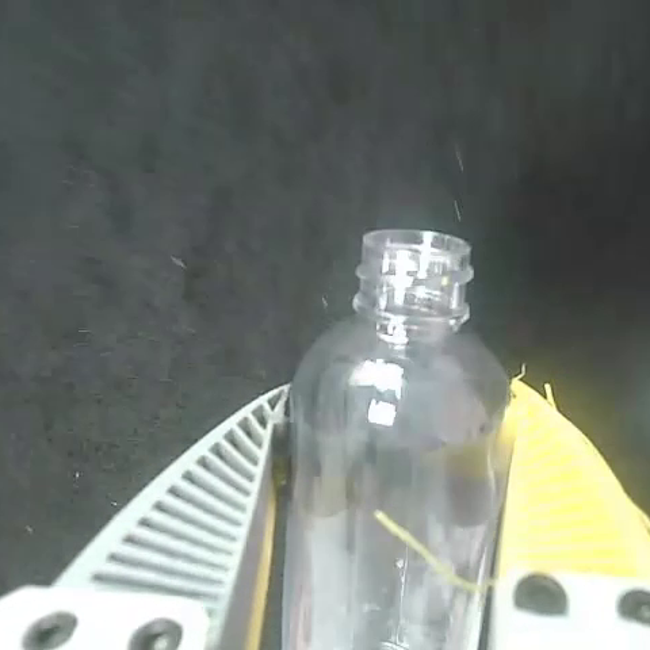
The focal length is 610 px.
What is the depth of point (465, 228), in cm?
17.8
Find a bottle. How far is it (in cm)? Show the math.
Position in the image: (400, 398)
Edges: (292, 437), (502, 446)
Span in the image = √((502 - 292)² + (446 - 437)²) = 210 px
True span ≈ 3.7 cm
Distance = focal length · true span / span in the image = 610 · 3.7 / 210 = 10.7 cm
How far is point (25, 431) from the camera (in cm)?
21.1
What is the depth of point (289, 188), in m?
0.180
